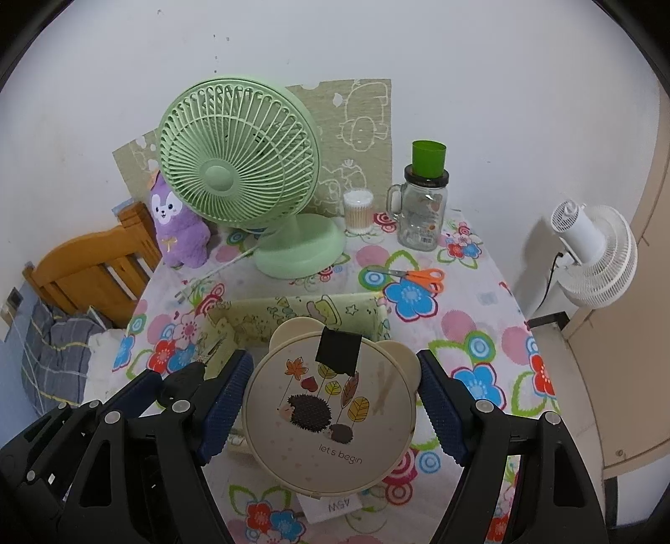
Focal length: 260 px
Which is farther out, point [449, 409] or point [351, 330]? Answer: Point [351, 330].
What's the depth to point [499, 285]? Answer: 364 millimetres.
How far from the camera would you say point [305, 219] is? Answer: 492 millimetres.
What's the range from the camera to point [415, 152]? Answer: 327 millimetres.
